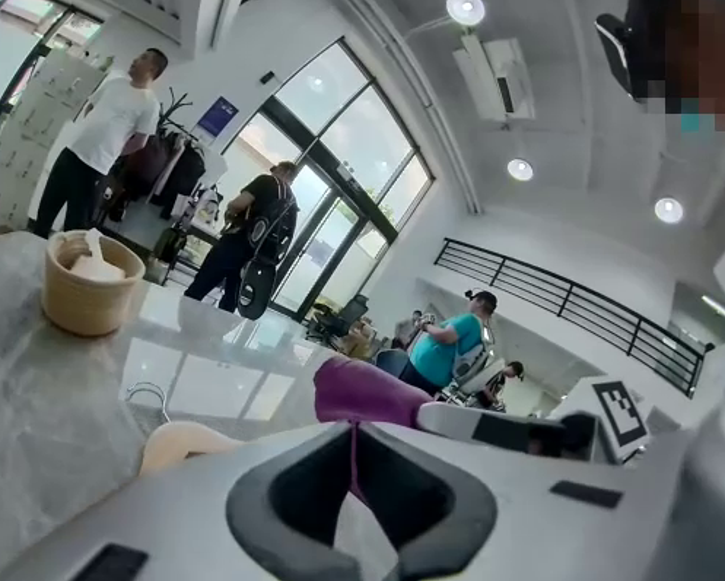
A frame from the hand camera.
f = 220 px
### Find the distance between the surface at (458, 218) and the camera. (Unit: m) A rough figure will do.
5.6

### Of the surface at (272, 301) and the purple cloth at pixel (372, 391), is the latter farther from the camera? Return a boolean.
false

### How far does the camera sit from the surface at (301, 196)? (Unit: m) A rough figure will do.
3.4

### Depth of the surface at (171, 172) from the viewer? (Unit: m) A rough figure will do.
1.7

